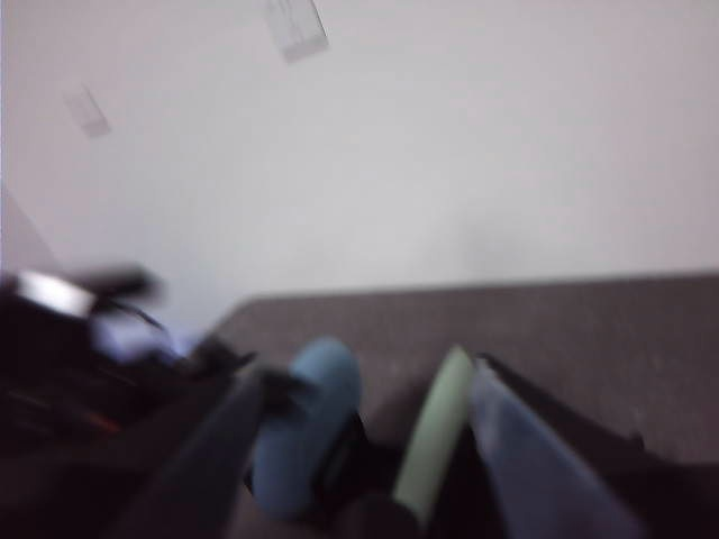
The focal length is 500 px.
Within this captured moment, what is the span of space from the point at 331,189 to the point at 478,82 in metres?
0.311

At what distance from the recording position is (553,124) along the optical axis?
0.692 metres

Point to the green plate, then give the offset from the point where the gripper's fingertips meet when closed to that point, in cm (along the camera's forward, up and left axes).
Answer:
(435, 432), offset (-4.4, -0.3, -1.2)

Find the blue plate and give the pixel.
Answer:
[314, 426]

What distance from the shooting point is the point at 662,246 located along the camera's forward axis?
73.5 cm

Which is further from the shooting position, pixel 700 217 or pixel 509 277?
pixel 509 277

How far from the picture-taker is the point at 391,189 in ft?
2.779

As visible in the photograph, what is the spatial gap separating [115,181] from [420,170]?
668mm

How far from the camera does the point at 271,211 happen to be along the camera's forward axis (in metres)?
0.970

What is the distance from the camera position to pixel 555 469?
0.077 meters

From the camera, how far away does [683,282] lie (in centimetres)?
71.9

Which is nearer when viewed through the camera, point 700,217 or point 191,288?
point 700,217

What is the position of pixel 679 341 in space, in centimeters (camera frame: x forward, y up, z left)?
(62.9, -9.2, -38.4)

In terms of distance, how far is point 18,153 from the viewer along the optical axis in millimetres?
1118

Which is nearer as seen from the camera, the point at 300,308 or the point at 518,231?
the point at 518,231

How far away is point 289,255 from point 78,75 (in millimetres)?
503

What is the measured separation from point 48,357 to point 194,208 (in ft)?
2.848

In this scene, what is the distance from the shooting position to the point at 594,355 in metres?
0.658

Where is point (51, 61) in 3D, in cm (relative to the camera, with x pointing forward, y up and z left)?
(93.1, 38.0, 58.2)
